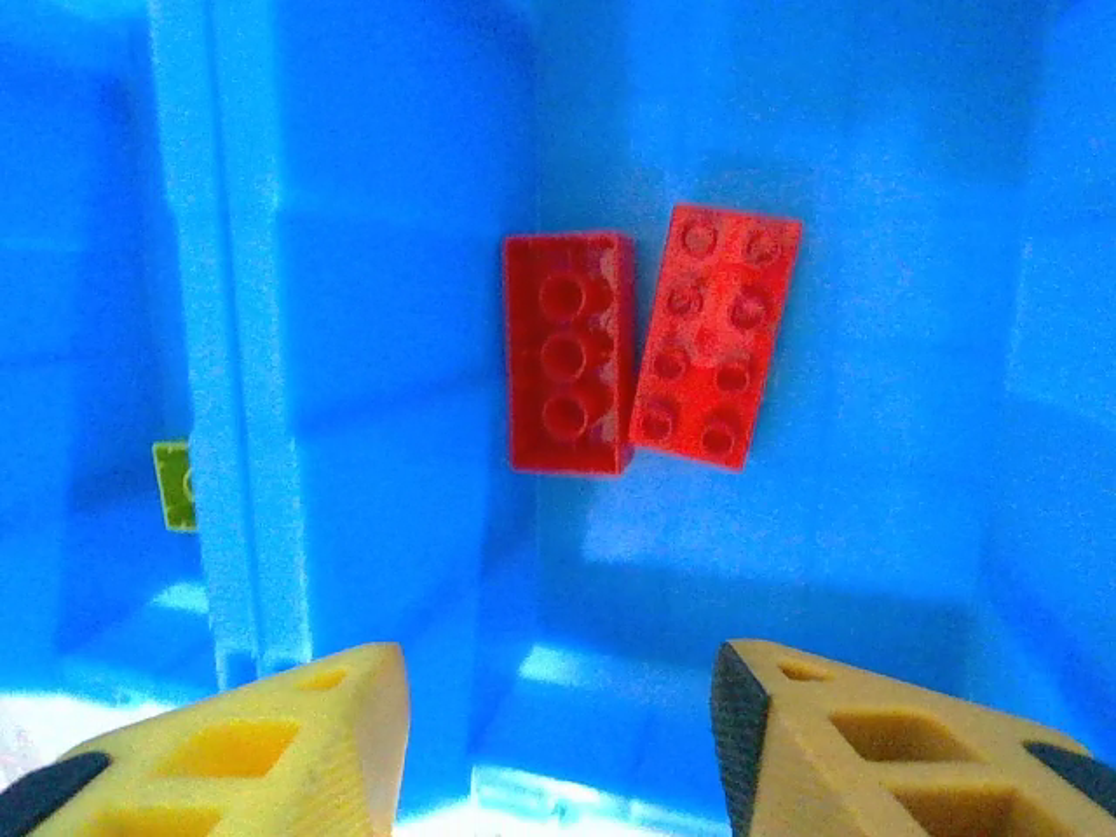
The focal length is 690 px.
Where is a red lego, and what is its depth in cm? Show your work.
Pixel: (726, 260)
Edges: (687, 456), (739, 213)
Size in the image = √((739 − 687)² + (456 − 213)²) = 249 px
True size ≈ 6.3 cm
Depth = focal length × true size / size in the image = 690 × 6.3 / 249 = 17.5 cm
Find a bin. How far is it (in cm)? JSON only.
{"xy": [262, 201], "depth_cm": 10.7}
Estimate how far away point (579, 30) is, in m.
0.19
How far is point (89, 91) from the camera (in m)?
0.23
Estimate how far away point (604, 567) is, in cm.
21.7
